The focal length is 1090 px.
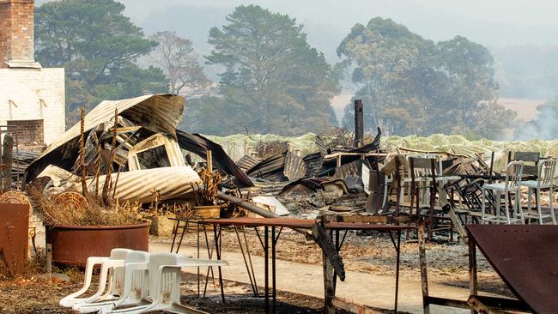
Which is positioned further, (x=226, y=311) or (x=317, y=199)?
(x=317, y=199)

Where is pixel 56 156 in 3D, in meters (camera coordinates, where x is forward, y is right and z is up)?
(19.64, -4.01, 0.01)

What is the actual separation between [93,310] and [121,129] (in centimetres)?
1218

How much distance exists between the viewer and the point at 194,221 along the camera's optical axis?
8.84m

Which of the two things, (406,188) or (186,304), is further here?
(406,188)

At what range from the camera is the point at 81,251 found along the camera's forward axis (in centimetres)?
1105

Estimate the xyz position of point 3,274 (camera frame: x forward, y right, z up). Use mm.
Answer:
(11039, -2789, -1193)

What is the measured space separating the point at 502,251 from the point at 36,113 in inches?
1124

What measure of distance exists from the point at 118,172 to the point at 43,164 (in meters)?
2.76

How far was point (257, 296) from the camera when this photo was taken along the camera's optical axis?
992 centimetres

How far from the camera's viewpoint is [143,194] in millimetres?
17953

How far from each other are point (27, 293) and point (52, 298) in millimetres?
424

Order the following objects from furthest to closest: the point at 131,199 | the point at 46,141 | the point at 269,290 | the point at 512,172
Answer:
the point at 46,141 → the point at 131,199 → the point at 512,172 → the point at 269,290

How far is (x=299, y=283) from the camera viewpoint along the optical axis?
11.0 m

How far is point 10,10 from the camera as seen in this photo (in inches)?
1331

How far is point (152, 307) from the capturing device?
6.82 metres

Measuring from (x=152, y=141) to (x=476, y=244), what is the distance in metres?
14.3

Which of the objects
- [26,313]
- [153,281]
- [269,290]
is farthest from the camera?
[269,290]

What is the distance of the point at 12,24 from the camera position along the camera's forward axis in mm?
34000

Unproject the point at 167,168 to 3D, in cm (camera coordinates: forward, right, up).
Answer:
(1852, -188, -20)

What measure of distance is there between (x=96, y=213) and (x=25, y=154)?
14495 millimetres

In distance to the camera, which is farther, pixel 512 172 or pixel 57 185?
pixel 57 185

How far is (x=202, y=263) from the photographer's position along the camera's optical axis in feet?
23.1
